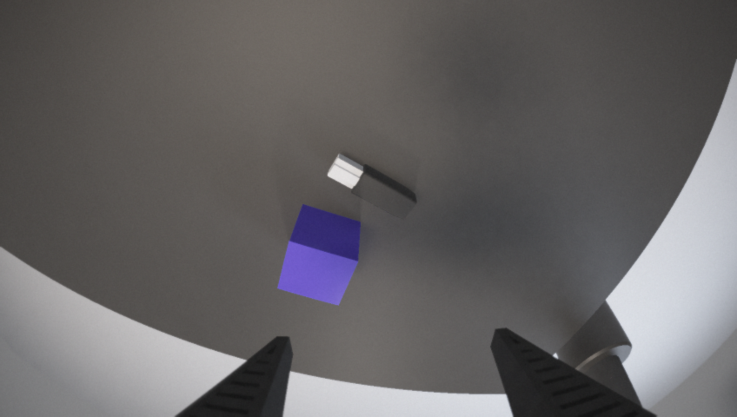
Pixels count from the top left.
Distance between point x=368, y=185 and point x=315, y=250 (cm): 4.3
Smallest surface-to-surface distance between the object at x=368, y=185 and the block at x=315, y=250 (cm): 2.0
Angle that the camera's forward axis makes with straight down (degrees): 31
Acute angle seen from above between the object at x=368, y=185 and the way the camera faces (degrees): 60
